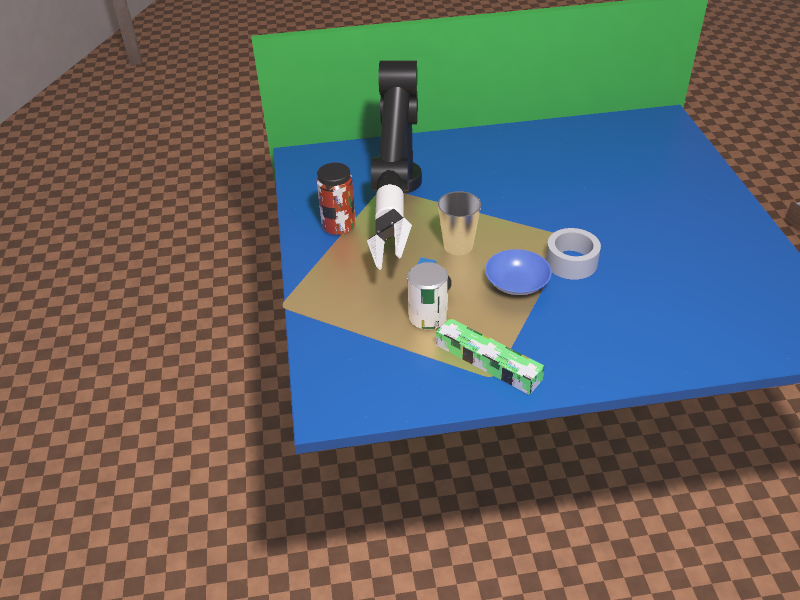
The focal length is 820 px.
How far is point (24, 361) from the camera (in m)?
2.536
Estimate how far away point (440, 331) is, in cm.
148.7
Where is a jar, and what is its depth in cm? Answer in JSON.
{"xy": [336, 198], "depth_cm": 169.0}
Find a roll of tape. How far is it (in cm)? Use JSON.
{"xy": [576, 244], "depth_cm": 168.7}
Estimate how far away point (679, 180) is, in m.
1.875
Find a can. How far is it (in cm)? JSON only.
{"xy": [428, 295], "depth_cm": 148.0}
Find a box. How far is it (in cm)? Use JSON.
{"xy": [490, 356], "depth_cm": 143.8}
